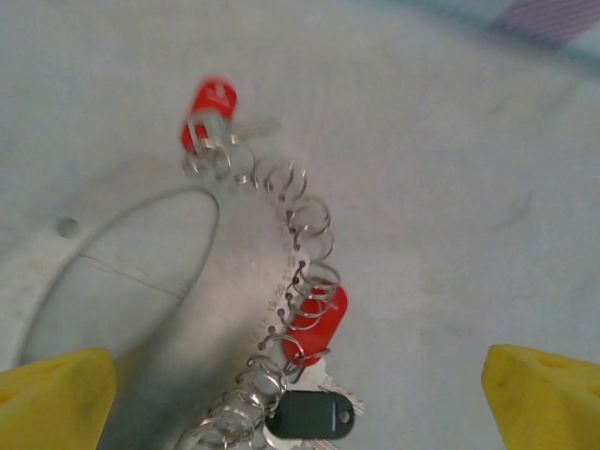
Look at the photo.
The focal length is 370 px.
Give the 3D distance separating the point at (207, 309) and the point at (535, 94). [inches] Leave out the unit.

12.1

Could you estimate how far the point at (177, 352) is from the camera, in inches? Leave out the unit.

7.0

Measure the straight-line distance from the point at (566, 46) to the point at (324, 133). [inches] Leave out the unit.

11.3

